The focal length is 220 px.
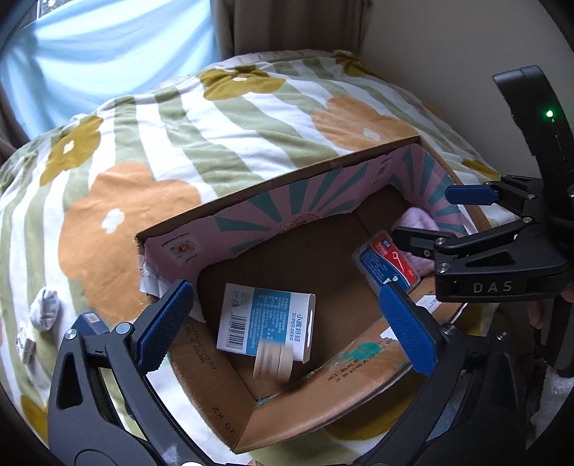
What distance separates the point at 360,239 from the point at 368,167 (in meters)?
0.094

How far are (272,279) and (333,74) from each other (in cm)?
80.2

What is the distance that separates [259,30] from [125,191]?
861mm

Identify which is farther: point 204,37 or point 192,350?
point 204,37

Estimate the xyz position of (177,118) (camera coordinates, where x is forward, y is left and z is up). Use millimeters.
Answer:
(469, 279, 255)

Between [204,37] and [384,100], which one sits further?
[204,37]

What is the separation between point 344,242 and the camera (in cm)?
25.5

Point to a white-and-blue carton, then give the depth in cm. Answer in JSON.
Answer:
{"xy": [266, 323], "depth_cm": 18.4}

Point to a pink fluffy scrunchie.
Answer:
(420,224)

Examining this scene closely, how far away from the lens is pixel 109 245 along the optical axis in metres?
0.233

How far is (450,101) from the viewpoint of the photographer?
0.576 meters

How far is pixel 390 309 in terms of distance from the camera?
9.3 centimetres

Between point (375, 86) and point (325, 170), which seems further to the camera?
point (375, 86)

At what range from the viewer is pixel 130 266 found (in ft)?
0.745

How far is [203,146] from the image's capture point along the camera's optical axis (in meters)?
0.372

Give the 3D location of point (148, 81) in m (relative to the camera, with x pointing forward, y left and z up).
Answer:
(0.717, 0.639, 0.631)

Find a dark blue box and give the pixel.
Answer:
(92, 321)

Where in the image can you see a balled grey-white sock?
(45, 310)

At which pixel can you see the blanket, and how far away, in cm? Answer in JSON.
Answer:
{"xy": [215, 125], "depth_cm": 43.4}

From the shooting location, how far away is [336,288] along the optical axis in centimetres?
22.8

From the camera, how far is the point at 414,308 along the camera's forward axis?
79 millimetres

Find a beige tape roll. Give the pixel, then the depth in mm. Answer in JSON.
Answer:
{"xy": [273, 360], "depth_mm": 152}

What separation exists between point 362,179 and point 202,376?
230 mm
